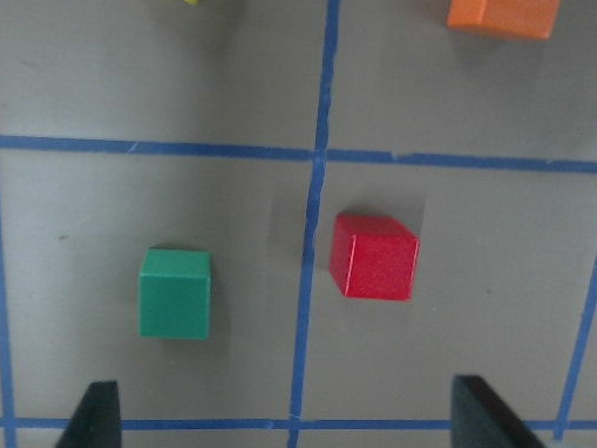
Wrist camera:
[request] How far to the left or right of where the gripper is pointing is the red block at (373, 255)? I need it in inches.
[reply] Should be 3.5 in right.
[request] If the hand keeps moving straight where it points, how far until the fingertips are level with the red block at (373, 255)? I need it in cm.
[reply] Still 25.4 cm.
